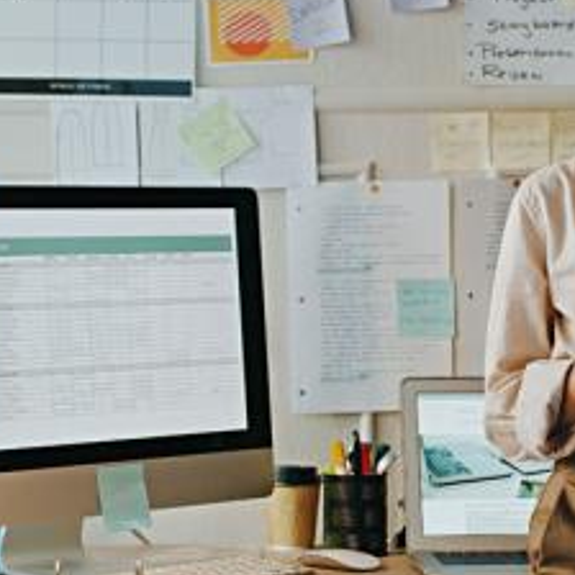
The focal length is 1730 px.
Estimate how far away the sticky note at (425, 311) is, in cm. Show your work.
Opposite edges: (424, 278), (424, 338)
Actual size parallel to the image plane ~ 9.6 cm
Size in the image = 338 - 278 = 60 px
Distance from the camera = focal length * actual size / size in the image = 1730 * 9.6 / 60 = 276.8 cm
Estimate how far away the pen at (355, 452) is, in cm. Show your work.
Opposite edges: (354, 429), (354, 474)
Actual size parallel to the image plane ~ 6.8 cm
Size in the image = 474 - 429 = 45 px
Distance from the camera = focal length * actual size / size in the image = 1730 * 6.8 / 45 = 261.4 cm
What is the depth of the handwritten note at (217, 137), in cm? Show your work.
Opposite edges: (139, 137), (317, 137)
Actual size parallel to the image plane ~ 28.6 cm
Size in the image = 317 - 139 = 178 px
Distance from the camera = focal length * actual size / size in the image = 1730 * 28.6 / 178 = 278.0 cm
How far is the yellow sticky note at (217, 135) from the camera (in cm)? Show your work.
Opposite edges: (197, 108), (236, 162)
Actual size parallel to the image plane ~ 10.6 cm
Size in the image = sqrt((236 - 197)**2 + (162 - 108)**2) = 67 px
Distance from the camera = focal length * actual size / size in the image = 1730 * 10.6 / 67 = 273.7 cm
